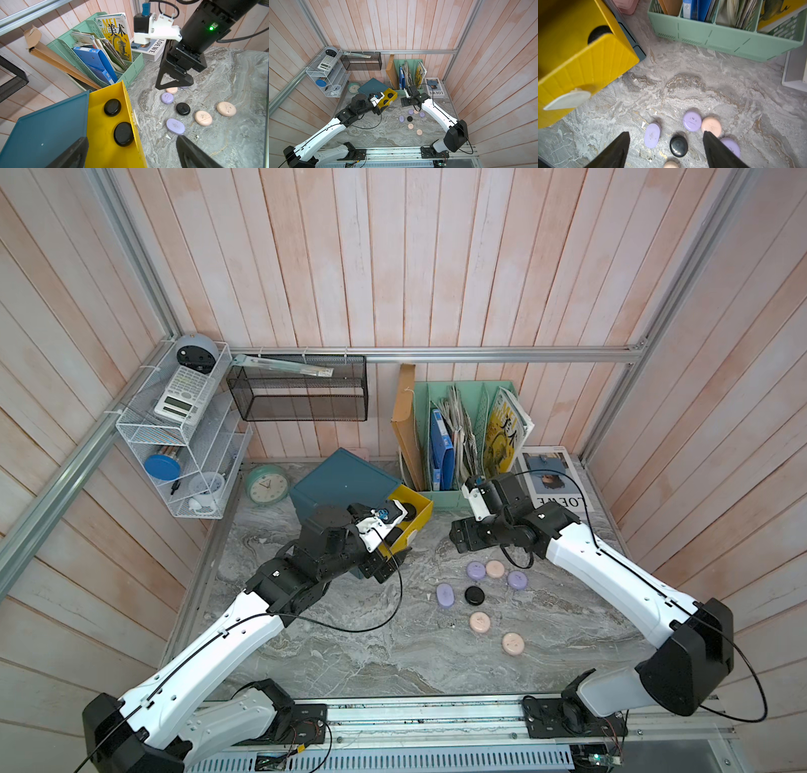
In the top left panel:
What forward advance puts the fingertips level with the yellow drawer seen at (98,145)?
73 mm

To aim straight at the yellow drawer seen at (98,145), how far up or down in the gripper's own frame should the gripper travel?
down: 125 mm

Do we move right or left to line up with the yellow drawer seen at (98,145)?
left

